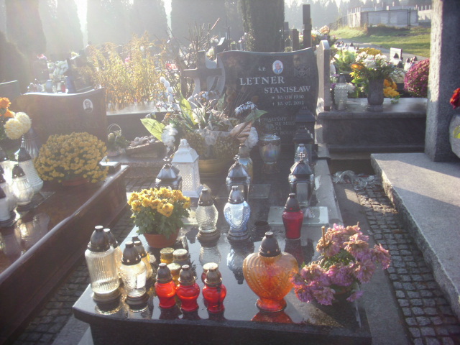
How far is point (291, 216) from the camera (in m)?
2.390
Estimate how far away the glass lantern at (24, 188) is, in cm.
323.5
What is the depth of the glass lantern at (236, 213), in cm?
228.1
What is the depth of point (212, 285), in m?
1.813
